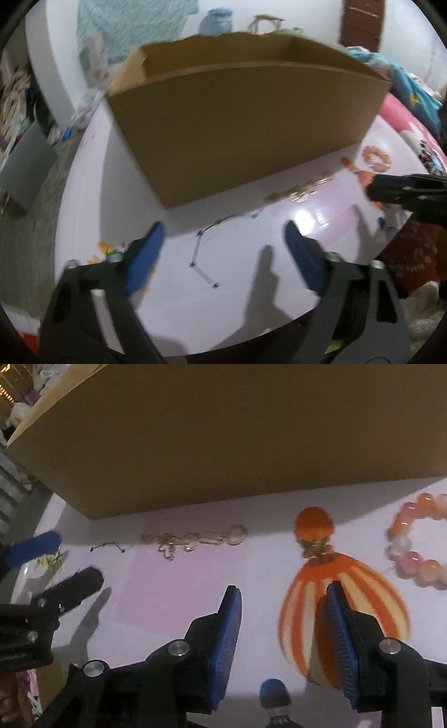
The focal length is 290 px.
Q: Looking at this photo, what's the depth of pixel [353, 371]?
(a) 0.119 m
(b) 0.083 m
A: b
Q: Pixel [114, 684] is how far from the camera?
(a) 0.042 m
(b) 0.076 m
(c) 0.023 m
A: b
Q: How far off is pixel [295, 670] from whoever took this picture?
(a) 0.016 m
(b) 0.121 m
(c) 0.032 m
(d) 0.062 m
A: b
Q: Where along the depth axis is pixel [87, 707], counting from the camera?
(a) 0.102 m
(b) 0.171 m
(c) 0.061 m
(d) 0.036 m
A: c
Q: Say the depth of pixel [49, 477].
(a) 0.446 m
(b) 0.975 m
(c) 0.204 m
A: c
Q: What is the direct line distance between pixel [49, 477] and pixel [114, 684]?
(a) 0.137 m
(b) 0.193 m
(c) 0.385 m
(d) 0.273 m
A: b
Q: What's the z-distance of pixel [194, 687] from the camera?
(a) 0.073 m
(b) 0.107 m
A: a
